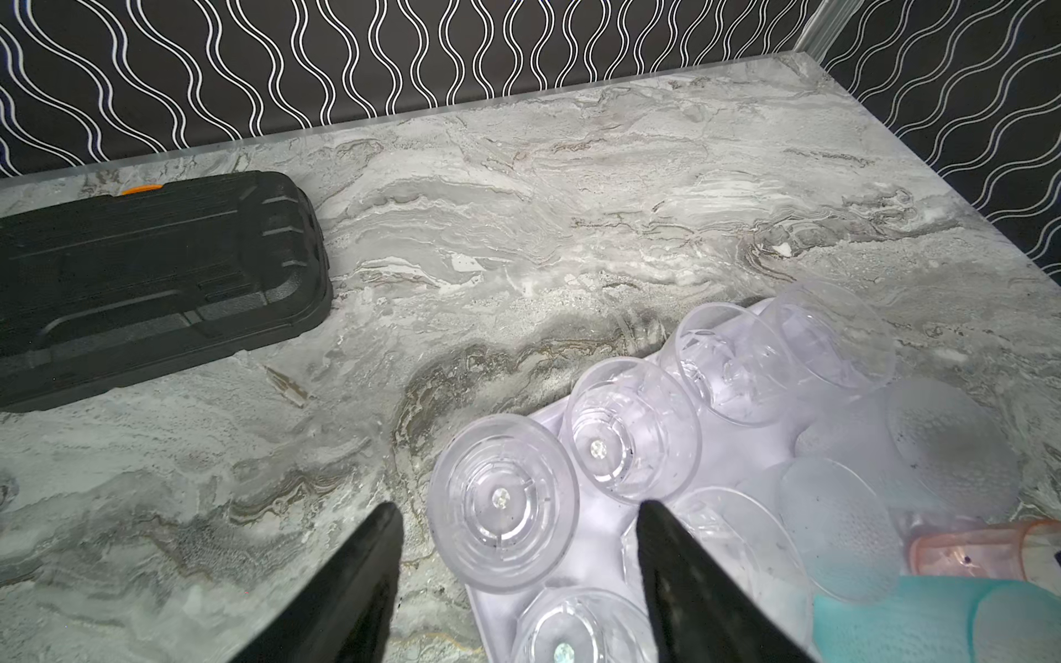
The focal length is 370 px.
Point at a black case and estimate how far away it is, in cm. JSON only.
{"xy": [152, 282], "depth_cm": 27.2}
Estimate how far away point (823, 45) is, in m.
0.643
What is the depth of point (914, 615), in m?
0.204
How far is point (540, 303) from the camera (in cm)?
36.7
